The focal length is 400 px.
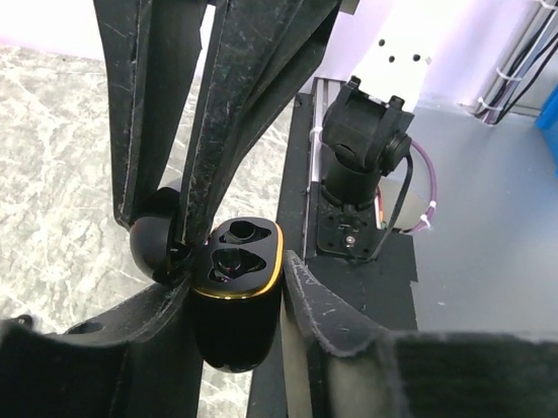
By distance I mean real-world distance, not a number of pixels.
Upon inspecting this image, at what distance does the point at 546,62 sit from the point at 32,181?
646mm

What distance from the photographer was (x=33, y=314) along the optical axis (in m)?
0.350

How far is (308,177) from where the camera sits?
0.540m

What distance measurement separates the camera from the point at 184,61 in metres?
0.109

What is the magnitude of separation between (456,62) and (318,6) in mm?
651

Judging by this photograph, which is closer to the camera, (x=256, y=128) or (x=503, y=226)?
(x=256, y=128)

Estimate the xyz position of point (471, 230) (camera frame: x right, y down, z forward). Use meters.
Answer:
(0.238, 0.026, 0.498)

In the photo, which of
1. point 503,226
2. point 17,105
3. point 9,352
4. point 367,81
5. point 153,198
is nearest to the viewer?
point 9,352

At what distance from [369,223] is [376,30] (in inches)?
13.74

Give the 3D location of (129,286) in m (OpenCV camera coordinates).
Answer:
(-0.148, 0.077, 0.383)

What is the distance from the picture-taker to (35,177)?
46.3 cm

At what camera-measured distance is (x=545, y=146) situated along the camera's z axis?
0.651 m

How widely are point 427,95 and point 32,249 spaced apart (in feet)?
2.117

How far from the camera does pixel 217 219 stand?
45.9 centimetres

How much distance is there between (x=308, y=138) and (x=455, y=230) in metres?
0.244

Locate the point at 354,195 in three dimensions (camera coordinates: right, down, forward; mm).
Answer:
(89, -15, 470)

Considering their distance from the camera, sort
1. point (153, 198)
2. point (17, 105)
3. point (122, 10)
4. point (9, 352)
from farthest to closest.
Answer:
point (17, 105) → point (153, 198) → point (122, 10) → point (9, 352)

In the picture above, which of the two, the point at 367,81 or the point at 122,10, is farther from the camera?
the point at 367,81

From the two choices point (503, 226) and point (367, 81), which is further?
point (503, 226)

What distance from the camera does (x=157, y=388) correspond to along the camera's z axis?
0.078 meters

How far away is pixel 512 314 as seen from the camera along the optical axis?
421 mm

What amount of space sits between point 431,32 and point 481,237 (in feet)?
0.855

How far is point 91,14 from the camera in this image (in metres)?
0.652
